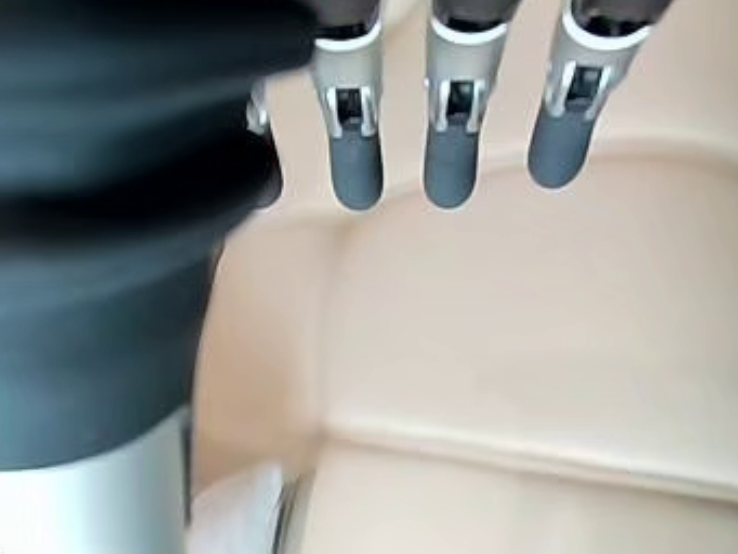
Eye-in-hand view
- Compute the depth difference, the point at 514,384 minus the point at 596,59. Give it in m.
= 0.267
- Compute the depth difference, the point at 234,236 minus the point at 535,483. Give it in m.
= 0.336
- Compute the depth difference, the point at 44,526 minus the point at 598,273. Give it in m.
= -0.343
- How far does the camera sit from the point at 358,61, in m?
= 0.151
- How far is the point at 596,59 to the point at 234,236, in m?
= 0.605
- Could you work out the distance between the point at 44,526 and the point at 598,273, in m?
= 0.380
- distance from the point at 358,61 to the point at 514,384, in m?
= 0.295
